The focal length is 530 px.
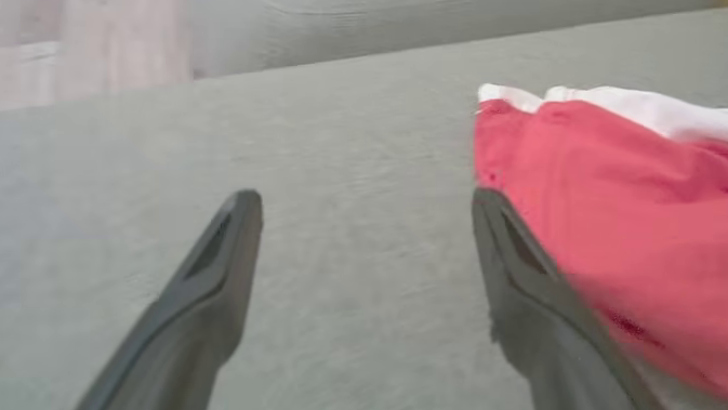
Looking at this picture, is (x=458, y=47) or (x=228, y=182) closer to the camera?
(x=228, y=182)

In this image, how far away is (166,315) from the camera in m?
0.07

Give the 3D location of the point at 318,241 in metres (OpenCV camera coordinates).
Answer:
(-0.019, 0.015, 0.220)

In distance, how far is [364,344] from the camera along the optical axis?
0.621ft

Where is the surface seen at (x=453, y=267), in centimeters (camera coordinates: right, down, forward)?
(3.5, 2.4, 21.1)

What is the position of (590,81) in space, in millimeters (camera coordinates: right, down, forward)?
(136, -74, 311)

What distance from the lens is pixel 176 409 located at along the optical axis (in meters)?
0.07

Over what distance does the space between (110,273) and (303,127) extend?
11.7 centimetres

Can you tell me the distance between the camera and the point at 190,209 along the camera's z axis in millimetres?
232

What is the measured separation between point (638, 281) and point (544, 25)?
0.41 metres

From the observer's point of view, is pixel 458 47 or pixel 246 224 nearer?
pixel 246 224

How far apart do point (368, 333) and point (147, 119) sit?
17.5 centimetres

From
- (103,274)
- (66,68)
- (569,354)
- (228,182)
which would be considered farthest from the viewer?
(66,68)

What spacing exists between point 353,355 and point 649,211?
131 millimetres

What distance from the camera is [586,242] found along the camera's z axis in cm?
19.2

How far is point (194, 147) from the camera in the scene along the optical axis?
264 mm

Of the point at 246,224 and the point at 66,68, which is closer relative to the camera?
the point at 246,224

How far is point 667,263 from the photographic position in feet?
0.57

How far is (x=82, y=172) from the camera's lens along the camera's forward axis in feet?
0.82

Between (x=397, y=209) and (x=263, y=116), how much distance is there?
0.10 m

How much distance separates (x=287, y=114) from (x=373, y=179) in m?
0.07

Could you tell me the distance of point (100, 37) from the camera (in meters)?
1.00

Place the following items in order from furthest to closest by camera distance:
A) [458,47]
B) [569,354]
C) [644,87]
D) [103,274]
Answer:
[458,47] → [644,87] → [103,274] → [569,354]
